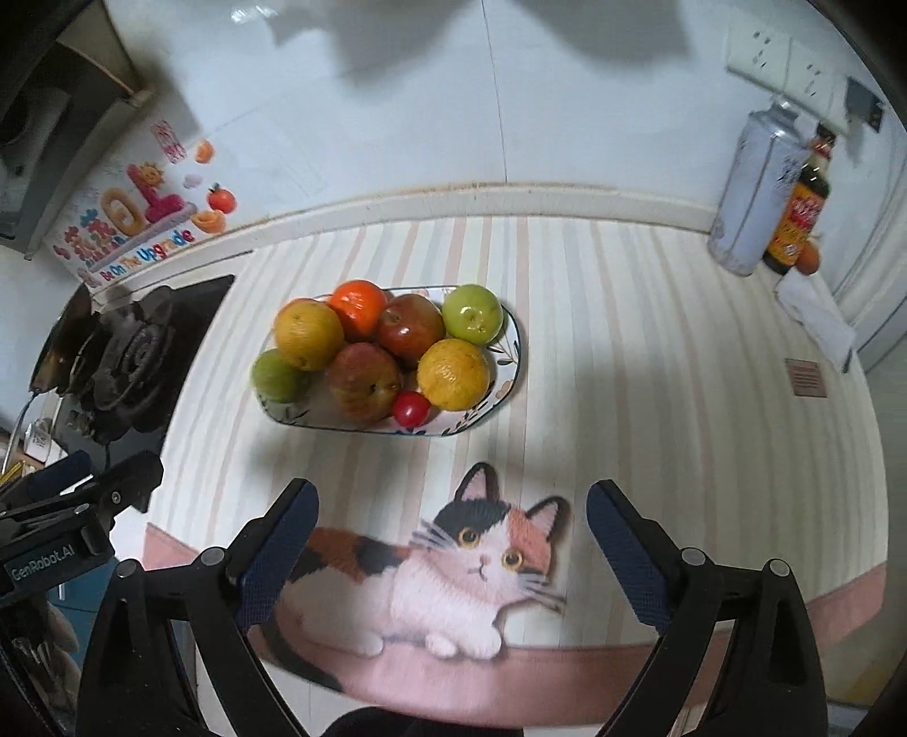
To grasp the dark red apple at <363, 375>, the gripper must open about 5.8 cm.
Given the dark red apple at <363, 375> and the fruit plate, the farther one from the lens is the fruit plate.
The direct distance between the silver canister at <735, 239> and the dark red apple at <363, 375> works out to 44.9 cm.
